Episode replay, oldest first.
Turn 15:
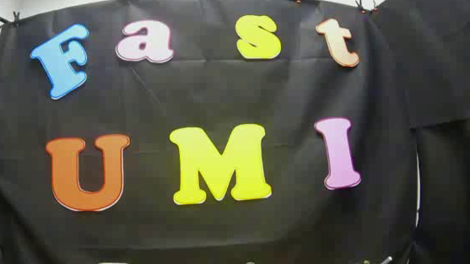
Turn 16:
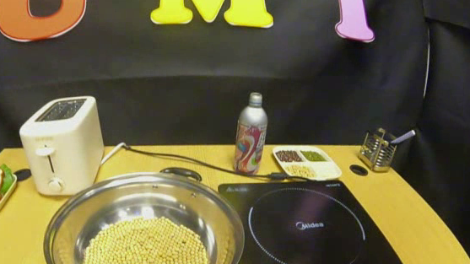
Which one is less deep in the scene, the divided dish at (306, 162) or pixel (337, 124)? the divided dish at (306, 162)
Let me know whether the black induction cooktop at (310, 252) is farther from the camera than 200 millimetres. yes
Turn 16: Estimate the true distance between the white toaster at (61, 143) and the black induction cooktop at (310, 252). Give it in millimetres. 439 millimetres
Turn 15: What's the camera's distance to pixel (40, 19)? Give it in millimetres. 942 millimetres
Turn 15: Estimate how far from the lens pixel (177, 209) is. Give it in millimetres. 880 millimetres
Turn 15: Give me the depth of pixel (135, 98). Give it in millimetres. 948 millimetres
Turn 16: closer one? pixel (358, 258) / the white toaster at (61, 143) pixel (358, 258)
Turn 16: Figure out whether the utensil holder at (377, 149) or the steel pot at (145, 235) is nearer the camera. the steel pot
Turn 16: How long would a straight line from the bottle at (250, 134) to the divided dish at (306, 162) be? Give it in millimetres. 177 millimetres
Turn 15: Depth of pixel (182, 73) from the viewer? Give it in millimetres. 1023 millimetres
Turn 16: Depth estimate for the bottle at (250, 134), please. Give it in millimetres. 546 millimetres
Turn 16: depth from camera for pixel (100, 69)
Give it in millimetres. 657 millimetres
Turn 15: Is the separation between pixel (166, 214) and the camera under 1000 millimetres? yes
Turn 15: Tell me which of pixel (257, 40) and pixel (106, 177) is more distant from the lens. pixel (257, 40)
